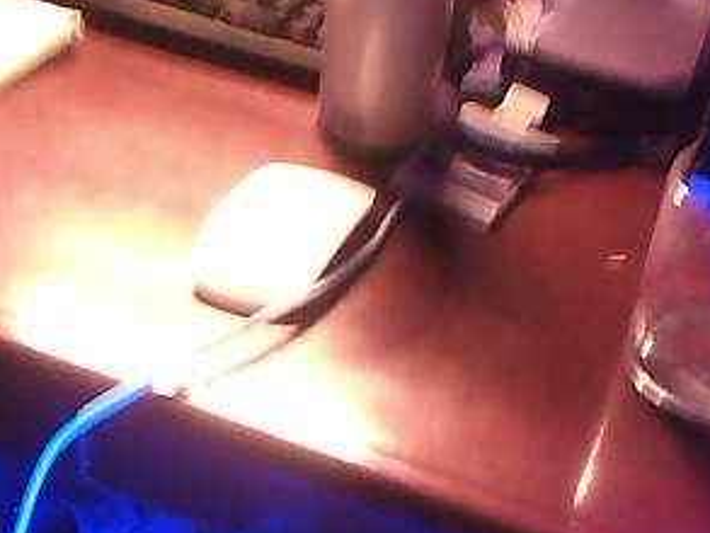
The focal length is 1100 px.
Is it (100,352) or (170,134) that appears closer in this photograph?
(100,352)

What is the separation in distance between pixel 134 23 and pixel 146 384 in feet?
1.028

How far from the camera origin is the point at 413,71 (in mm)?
570

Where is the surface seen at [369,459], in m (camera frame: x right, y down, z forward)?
(0.006, 0.071, 0.406)

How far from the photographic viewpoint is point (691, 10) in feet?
2.008

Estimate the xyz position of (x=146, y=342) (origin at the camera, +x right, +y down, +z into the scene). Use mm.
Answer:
(-83, 30, 449)

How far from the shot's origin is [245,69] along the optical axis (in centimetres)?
65.4

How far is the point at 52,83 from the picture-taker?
0.618m

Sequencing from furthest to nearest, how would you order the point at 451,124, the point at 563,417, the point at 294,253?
the point at 451,124 > the point at 294,253 > the point at 563,417

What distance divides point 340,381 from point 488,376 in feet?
0.202

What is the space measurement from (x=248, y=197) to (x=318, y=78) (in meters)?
0.145

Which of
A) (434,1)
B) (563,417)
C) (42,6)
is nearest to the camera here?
(563,417)

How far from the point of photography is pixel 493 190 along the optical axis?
0.565 meters

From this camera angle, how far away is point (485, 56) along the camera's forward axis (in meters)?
0.679

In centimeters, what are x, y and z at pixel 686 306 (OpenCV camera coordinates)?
(12.8, 1.5, 41.4)

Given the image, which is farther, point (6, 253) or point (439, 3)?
point (439, 3)

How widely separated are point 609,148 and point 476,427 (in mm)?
239

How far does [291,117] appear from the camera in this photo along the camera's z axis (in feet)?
2.017

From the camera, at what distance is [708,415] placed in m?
0.433

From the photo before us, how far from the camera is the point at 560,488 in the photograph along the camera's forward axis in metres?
0.401

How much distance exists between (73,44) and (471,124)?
9.41 inches

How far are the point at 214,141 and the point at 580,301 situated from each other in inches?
8.42

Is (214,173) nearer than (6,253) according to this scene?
No
